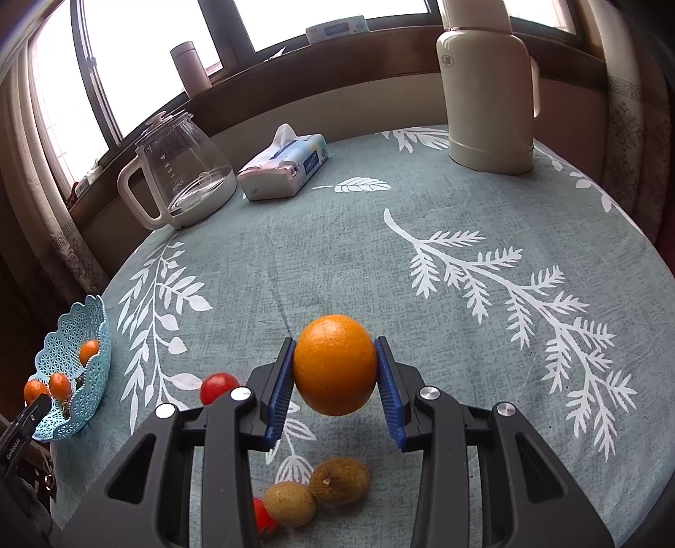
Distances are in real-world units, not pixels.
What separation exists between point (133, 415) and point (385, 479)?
22.0cm

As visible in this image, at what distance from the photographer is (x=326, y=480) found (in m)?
0.091

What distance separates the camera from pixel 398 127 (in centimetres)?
48.1

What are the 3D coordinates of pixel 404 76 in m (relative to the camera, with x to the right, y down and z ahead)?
(0.144, -0.420, 0.408)

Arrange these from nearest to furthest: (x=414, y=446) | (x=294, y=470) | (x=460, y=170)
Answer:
(x=414, y=446) < (x=294, y=470) < (x=460, y=170)

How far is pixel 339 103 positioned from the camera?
1.510ft

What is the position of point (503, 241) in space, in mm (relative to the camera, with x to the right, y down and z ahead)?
(140, -31, 182)

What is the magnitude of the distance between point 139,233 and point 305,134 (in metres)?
0.645

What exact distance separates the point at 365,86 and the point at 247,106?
0.260 meters

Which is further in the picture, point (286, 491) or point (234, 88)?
point (234, 88)

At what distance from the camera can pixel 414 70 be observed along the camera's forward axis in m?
0.394

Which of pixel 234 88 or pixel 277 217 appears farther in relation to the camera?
pixel 234 88

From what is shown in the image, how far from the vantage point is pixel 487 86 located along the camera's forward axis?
0.192 meters

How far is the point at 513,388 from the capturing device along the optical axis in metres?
0.110

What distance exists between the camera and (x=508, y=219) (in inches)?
7.69

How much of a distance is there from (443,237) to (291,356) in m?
0.159

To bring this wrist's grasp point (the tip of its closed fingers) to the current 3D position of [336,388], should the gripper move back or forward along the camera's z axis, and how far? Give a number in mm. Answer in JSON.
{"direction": "back", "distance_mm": 33}

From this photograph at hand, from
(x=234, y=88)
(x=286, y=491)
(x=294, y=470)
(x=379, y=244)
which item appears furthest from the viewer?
(x=234, y=88)

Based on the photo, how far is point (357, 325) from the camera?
0.111m

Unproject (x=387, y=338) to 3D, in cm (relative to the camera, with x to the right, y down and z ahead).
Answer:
(3.3, 3.8, 15.9)

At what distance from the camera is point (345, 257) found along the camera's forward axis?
0.728 feet

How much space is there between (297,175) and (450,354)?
0.294m

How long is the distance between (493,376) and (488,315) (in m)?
0.042

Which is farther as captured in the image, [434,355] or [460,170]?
[460,170]

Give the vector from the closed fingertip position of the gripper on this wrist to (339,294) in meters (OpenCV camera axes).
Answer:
(0.002, -0.025, 0.065)

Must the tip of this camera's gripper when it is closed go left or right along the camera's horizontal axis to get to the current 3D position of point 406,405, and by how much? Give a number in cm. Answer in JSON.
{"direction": "right", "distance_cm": 2.1}

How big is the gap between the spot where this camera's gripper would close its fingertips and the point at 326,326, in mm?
28
